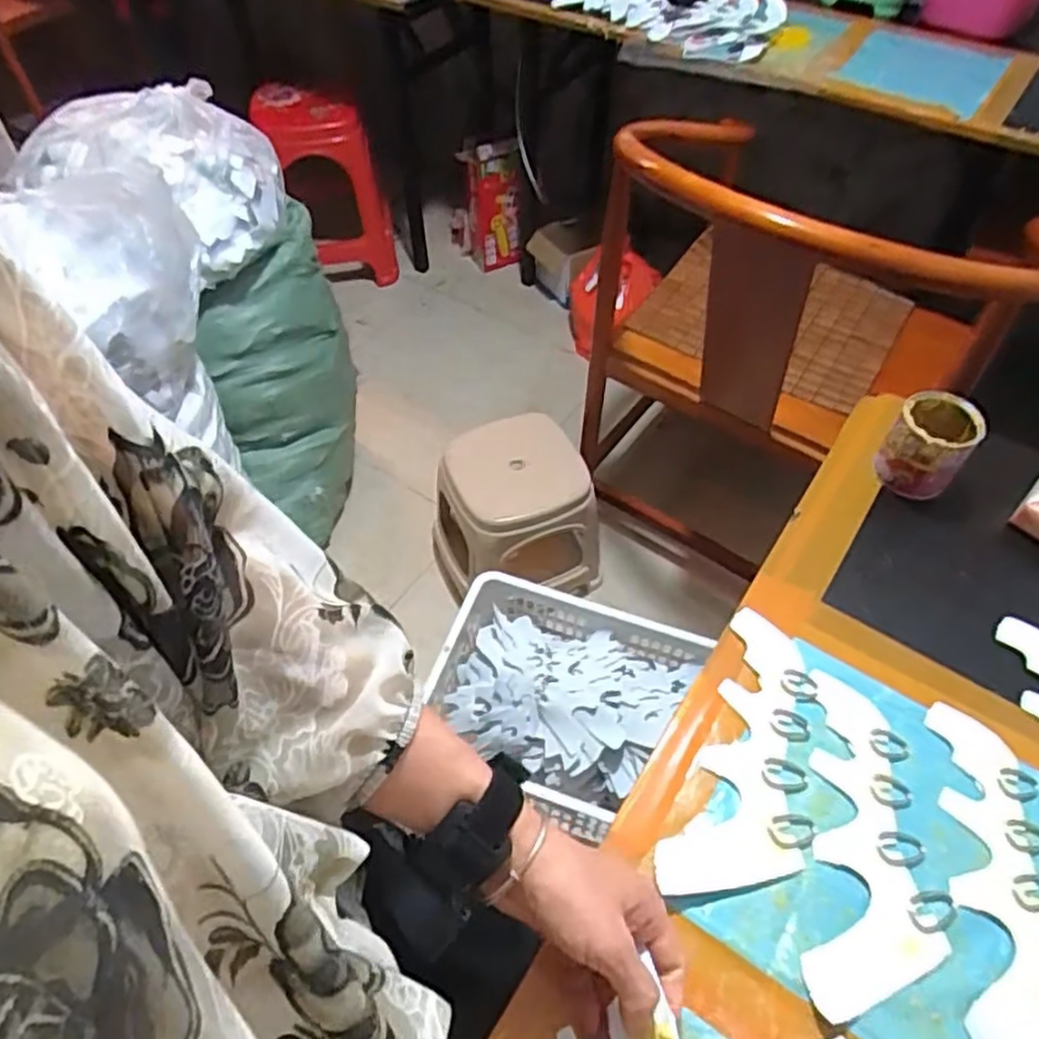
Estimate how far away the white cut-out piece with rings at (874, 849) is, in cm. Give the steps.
Edges: (854, 688), (841, 1025)
Physical span ≈ 22.0 cm
Span in the image = √((854 - 841)² + (1025 - 688)²) = 337 px
Focal length ≈ 720 px
Distance = focal length × physical span / span in the image = 720 × 22.0 / 337 = 47.0 cm
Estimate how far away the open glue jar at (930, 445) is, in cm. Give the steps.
Edges: (958, 395), (902, 497)
Physical span ≈ 10.2 cm
Span in the image = √((958 - 902)² + (497 - 395)²) = 116 px
Distance = focal length × physical span / span in the image = 720 × 10.2 / 116 = 63.3 cm
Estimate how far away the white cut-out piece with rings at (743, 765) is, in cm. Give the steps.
Edges: (745, 609), (743, 890)
Physical span ≈ 19.6 cm
Span in the image = √((745 - 743)² + (890 - 609)²) = 281 px
Distance = focal length × physical span / span in the image = 720 × 19.6 / 281 = 50.2 cm
